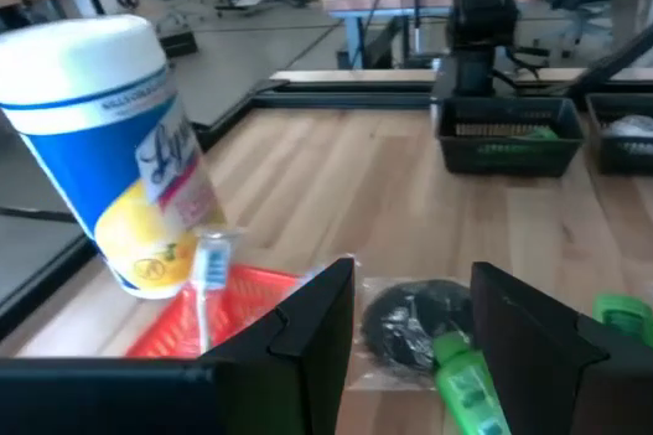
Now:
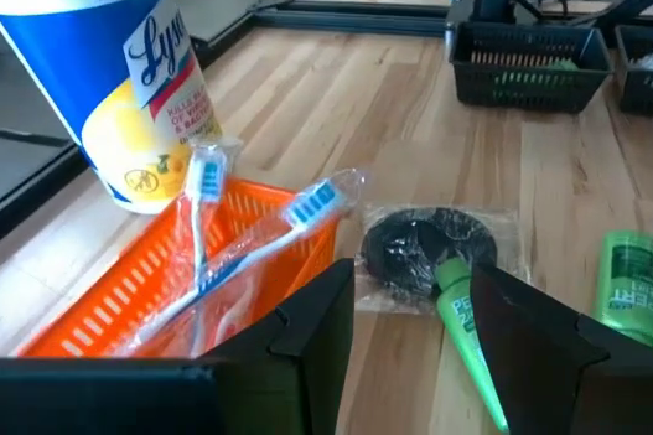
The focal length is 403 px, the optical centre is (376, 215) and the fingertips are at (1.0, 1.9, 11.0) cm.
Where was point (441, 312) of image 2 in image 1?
[441, 388]
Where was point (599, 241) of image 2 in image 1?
[589, 305]
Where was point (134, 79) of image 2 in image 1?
[144, 180]
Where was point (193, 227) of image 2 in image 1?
[199, 316]
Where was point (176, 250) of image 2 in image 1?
[183, 339]
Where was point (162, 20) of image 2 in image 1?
[171, 126]
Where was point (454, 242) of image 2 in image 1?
[450, 314]
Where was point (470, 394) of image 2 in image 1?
out of view
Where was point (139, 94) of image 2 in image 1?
[149, 192]
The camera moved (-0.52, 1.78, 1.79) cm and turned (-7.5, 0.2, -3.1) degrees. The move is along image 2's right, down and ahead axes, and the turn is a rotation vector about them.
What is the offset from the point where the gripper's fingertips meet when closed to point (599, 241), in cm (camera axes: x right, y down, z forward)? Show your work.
In image 1: (589, 305)
Lens distortion: small
Corrected for the turn = (589, 305) rotated by (7.5, -0.2, 3.1) degrees = (579, 262)
Parallax in y = 262 − 241 = 21 px
Pixels from centre = 262 − 215 = 47 px
Depth = (focal length × move down − pixels from centre × move ahead) / parallax = (403 × 1.78 − 47 × 1.79) / 21 = (717.34 − 84.13) / 21 = 633.21 / 21 = 30.2 cm
Right of the camera ≈ 16.9 cm
Down from the camera ≈ 2.0 cm
From the fingertips = (right, down, depth) − fingertips = (16.9, 2.0, 30.2) − (1.0, 1.9, 11.0) = (15.9, 0.1, 19.2) cm
Between the fingers? no
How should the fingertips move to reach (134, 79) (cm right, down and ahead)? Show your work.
In image 1: (144, 180)
Lens distortion: small
Corrected for the turn = (144, 180) rotated by (7.5, -0.2, 3.1) degrees = (141, 113)
Parallax in y = 113 − 79 = 34 px
Pixels from centre = 113 − 215 = -102 px
Depth = (focal length × move down − pixels from centre × move ahead) / parallax = (403 × 1.78 − (-102) × 1.79) / 34 = (717.34 − (-182.58)) / 34 = 899.92 / 34 = 26.5 cm
Right of the camera ≈ -16.2 cm
Down from the camera ≈ -9.0 cm
From the fingertips = (right, down, depth) − fingertips = (-16.2, -9.0, 26.5) − (1.0, 1.9, 11.0) = (-17.2, -10.9, 15.5) cm
Between the fingers? no
